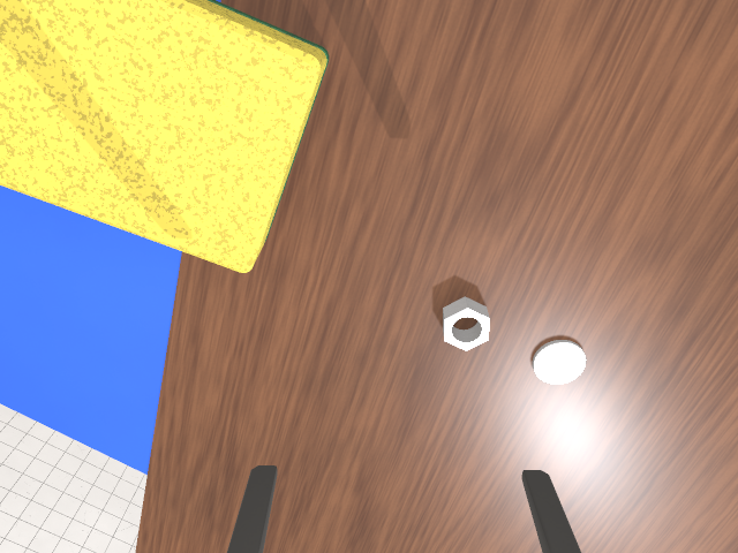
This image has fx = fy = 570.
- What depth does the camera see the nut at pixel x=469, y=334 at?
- 211 mm
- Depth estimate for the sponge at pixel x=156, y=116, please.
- 156 mm
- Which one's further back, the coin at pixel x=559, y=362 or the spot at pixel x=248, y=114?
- The coin at pixel x=559, y=362
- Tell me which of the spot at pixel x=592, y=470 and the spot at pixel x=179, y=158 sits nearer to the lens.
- The spot at pixel x=179, y=158
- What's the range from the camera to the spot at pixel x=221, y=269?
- 207 mm
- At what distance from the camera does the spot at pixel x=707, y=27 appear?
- 164 mm
